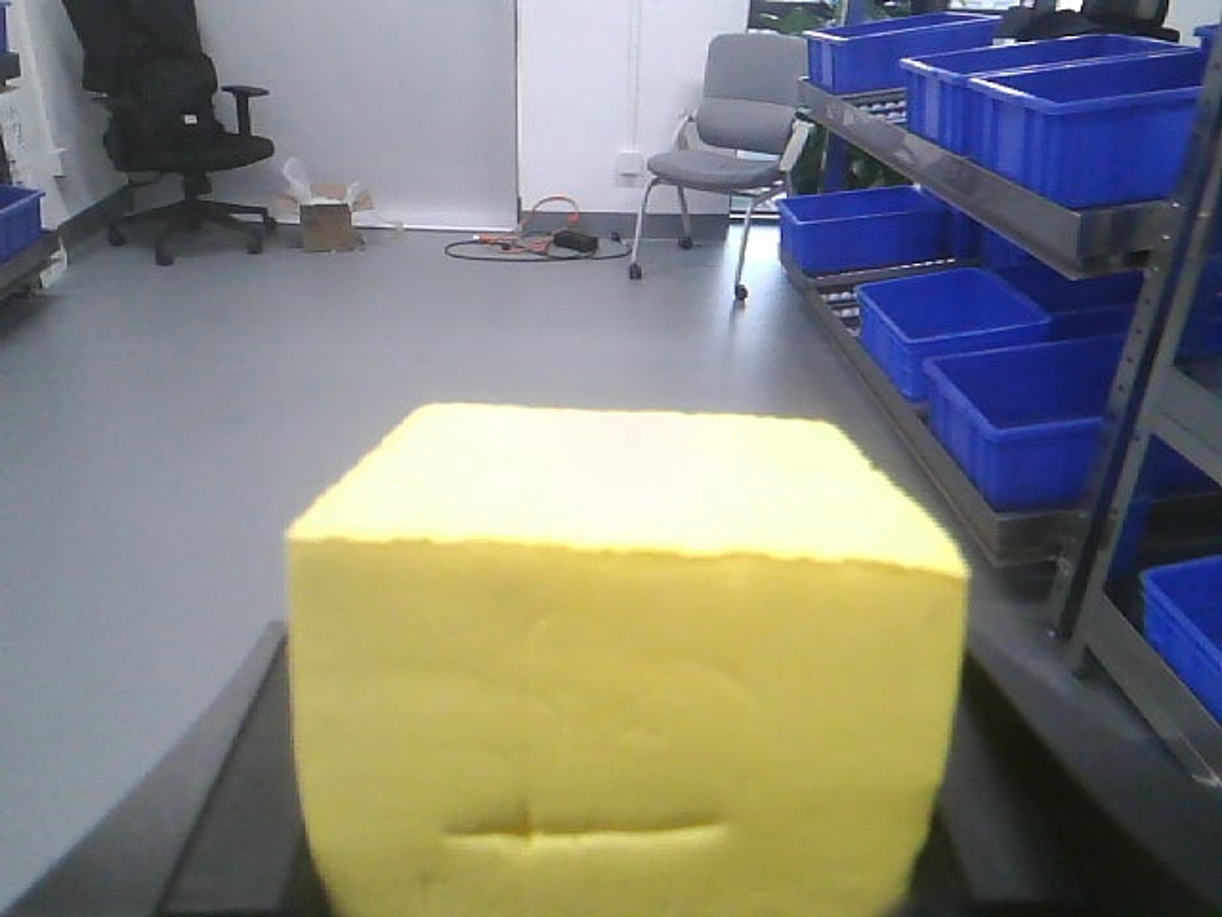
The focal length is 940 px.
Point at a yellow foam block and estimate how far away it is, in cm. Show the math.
Position in the image: (625, 663)
Edges: (291, 661), (957, 661)
Size in pixels = 957 − 291 = 666 px
Real size ≈ 5.2 cm
Depth = focal length × real size ÷ size in pixels = 940 × 5.2 ÷ 666 = 7.3 cm
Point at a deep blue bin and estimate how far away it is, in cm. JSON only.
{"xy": [1093, 132], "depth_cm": 155.4}
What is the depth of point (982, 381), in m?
1.99
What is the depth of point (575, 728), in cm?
7.4
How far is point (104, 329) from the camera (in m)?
2.92
